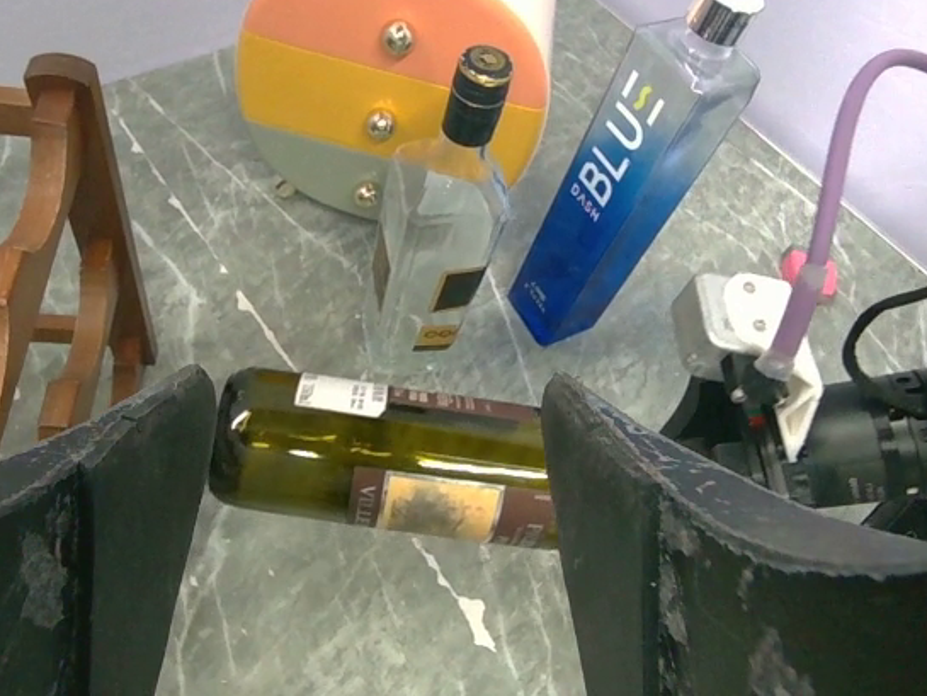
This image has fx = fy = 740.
Prompt: Are the gripper fingertips closer than 30 cm to the black cap?
Response: Yep

Prompt: Please estimate how far the blue bottle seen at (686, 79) lies ahead of the gripper tips along its pointing axis.
Response: 26.2 cm

Prompt: Robot, how far are your fingertips from the wine rack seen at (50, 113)?
Response: 25.2 cm

Prompt: Relative to my fingertips, how far to the side is the blue bottle?
Response: Right: 15.6 cm

